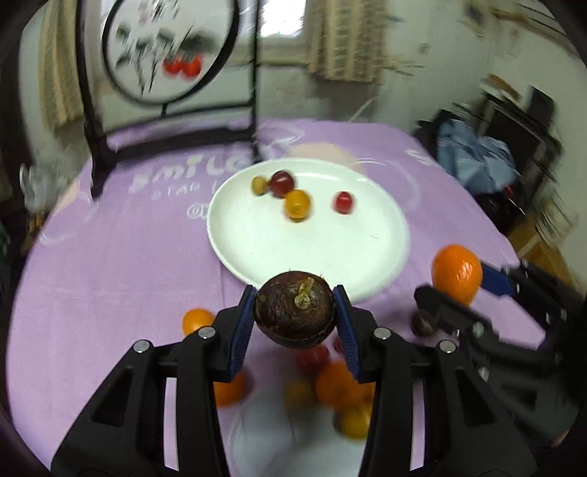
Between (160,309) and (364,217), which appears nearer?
(160,309)

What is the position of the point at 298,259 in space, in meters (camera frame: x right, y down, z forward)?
(0.006, 0.030, 0.260)

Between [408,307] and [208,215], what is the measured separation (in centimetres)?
25.9

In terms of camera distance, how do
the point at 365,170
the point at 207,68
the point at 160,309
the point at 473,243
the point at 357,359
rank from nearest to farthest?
1. the point at 357,359
2. the point at 160,309
3. the point at 207,68
4. the point at 473,243
5. the point at 365,170

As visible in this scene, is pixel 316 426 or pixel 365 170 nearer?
pixel 316 426

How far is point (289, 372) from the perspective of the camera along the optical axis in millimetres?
177

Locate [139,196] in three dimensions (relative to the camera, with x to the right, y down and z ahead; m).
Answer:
(-0.259, -0.062, 0.312)

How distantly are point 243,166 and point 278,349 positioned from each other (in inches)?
12.10

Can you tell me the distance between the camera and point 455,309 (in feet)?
0.310

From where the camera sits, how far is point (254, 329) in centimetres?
20.4

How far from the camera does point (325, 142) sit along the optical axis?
44.2cm

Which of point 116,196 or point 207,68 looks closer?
point 207,68

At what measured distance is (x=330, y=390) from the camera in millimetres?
140

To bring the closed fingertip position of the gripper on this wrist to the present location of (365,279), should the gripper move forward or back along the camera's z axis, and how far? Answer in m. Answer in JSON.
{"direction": "forward", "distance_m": 0.111}

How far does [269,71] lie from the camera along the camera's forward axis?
2.629 feet

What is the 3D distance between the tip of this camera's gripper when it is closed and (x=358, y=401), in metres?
0.112

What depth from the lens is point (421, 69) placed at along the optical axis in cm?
84.8

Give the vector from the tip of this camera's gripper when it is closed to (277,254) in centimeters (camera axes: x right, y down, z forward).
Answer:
(-1.8, -1.0, 13.3)

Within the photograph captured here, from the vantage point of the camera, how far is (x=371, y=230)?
0.300 meters

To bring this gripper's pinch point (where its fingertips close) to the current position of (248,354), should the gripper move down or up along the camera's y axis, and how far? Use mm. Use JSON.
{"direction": "down", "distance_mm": 78}

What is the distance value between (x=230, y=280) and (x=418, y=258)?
24.2 cm

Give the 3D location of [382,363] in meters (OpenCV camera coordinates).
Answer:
(0.030, 0.044, 0.062)

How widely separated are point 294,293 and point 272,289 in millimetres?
11

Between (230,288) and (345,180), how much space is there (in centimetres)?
24.3

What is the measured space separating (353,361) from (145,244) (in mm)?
284

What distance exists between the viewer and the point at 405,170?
1.341 ft

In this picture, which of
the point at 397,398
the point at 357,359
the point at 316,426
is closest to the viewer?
the point at 397,398
